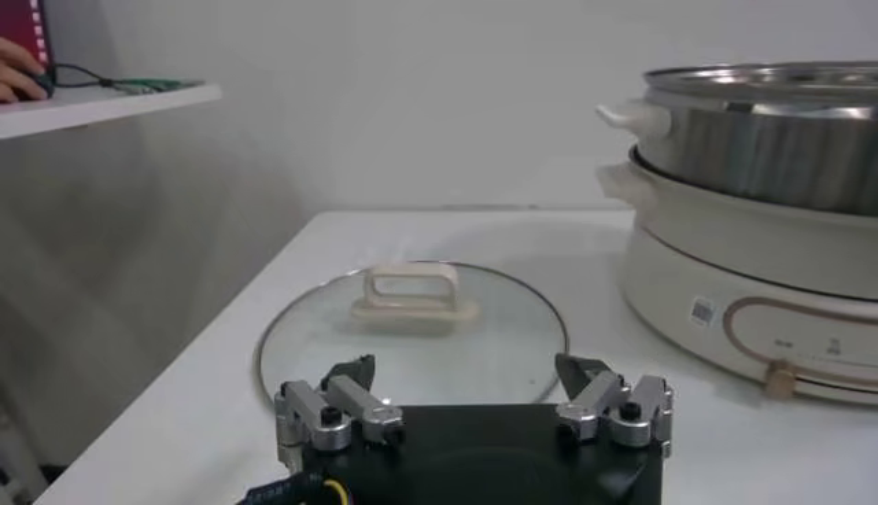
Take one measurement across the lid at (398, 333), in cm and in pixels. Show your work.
Actual size ≈ 28.4 cm
Opposite edges: (266, 333), (565, 333)
Size in the image = 565 − 266 = 299 px
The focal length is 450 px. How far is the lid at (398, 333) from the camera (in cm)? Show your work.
Depth = focal length × actual size ÷ size in the image = 450 × 28.4 ÷ 299 = 42.7 cm
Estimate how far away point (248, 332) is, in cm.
44.2
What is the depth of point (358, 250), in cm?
61.4
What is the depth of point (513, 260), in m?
0.57
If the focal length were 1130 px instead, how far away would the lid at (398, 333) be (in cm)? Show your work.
Depth = focal length × actual size ÷ size in the image = 1130 × 28.4 ÷ 299 = 107.3 cm
